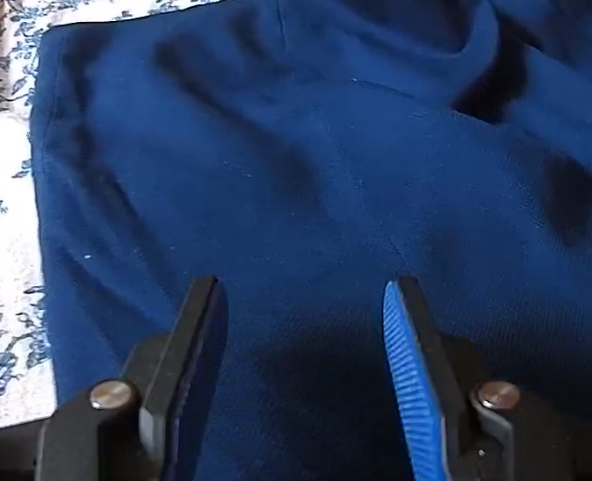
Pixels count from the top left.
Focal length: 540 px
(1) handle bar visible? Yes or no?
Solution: no
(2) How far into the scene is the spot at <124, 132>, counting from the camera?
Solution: 223 mm.
